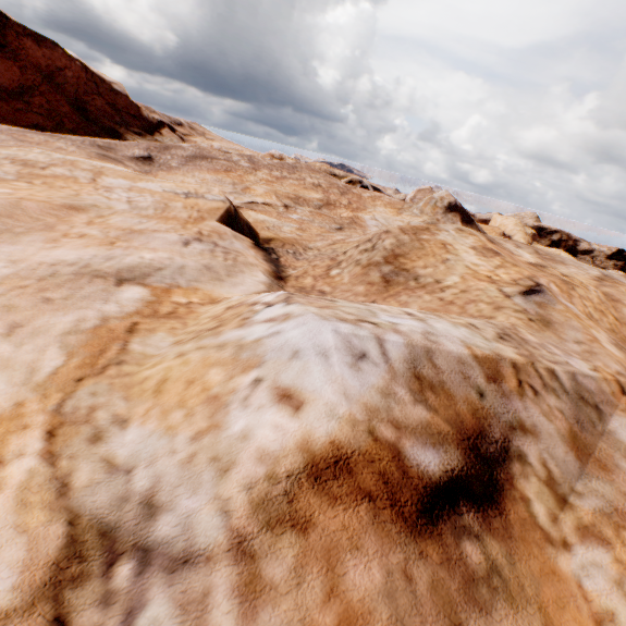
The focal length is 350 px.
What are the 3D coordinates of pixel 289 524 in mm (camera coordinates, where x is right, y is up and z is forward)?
(-142, -1296, 2204)

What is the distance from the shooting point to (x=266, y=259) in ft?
26.7

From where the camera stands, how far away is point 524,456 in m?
3.09

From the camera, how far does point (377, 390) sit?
2.84 meters

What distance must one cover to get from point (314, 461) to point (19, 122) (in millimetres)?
31623

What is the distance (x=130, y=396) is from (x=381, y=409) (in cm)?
220

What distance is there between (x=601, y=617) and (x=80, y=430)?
4.07m

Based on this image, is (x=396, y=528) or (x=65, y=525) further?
(x=65, y=525)

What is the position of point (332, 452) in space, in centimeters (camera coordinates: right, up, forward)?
(14, -95, 241)

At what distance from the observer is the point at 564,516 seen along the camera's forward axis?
292cm

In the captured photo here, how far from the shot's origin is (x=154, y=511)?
8.02 feet

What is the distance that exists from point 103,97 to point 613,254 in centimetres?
6912

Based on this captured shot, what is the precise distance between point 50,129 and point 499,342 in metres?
31.6

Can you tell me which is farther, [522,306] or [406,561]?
[522,306]

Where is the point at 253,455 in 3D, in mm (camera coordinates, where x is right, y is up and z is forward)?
(-412, -989, 2486)

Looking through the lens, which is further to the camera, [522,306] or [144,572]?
[522,306]

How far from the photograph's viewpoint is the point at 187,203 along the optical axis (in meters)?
8.85

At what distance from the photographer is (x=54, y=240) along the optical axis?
5646 millimetres

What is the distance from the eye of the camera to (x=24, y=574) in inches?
87.6

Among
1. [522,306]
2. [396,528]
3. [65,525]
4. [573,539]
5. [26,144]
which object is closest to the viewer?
[396,528]

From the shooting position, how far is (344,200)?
2306 cm

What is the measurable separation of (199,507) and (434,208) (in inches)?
942

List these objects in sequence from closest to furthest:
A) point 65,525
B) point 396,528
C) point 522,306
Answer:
point 396,528, point 65,525, point 522,306
